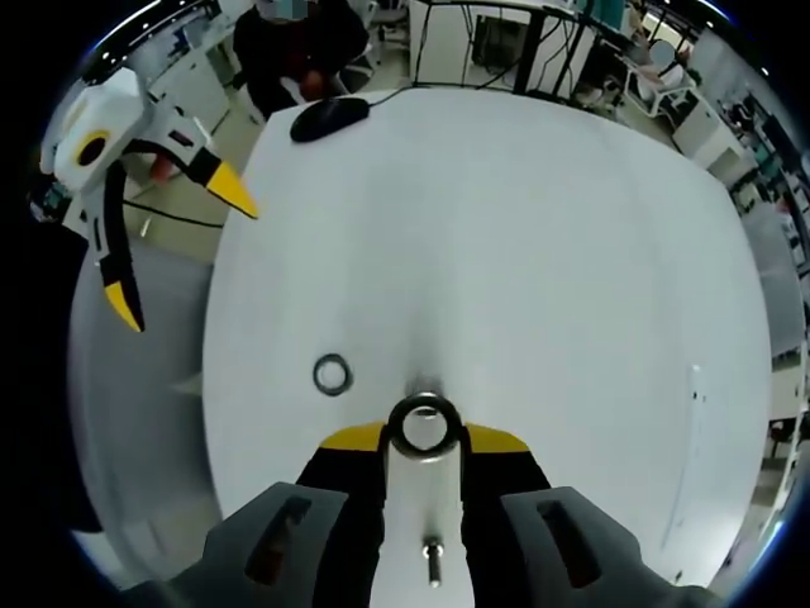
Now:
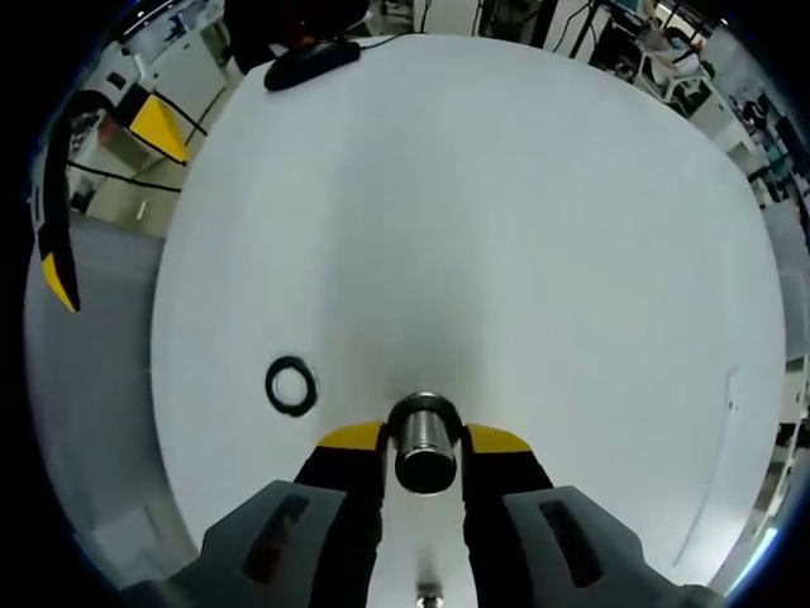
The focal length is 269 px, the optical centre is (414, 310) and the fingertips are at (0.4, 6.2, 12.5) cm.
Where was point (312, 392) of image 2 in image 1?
[348, 378]
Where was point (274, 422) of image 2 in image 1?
[315, 402]
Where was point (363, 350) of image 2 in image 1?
[384, 349]
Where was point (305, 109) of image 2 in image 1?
[327, 162]
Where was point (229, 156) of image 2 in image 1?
[265, 197]
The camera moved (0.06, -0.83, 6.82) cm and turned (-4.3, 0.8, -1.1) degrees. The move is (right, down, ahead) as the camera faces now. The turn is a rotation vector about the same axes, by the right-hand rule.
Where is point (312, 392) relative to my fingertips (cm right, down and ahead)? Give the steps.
Match in image 1: (348, 378)
Lens distortion: too large to triangulate
Estimated depth ≈ 13.6 cm
Right of the camera ≈ -5.6 cm
Down from the camera ≈ 4.6 cm
Offset = (right, down, depth) - fingertips = (-5.6, 4.6, 13.6) - (0.4, 6.2, 12.5) = (-6.0, -1.6, 1.1) cm
Would closing now pinch that exact spot? no
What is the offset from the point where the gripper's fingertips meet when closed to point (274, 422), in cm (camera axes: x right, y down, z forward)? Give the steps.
Match in image 1: (315, 402)
Lens distortion: too large to triangulate
Estimated depth ≈ 13.3 cm
Right of the camera ≈ -8.3 cm
Down from the camera ≈ 6.6 cm
Offset = (right, down, depth) - fingertips = (-8.3, 6.6, 13.3) - (0.4, 6.2, 12.5) = (-8.7, 0.4, 0.8) cm
Would closing now pinch that exact spot? no
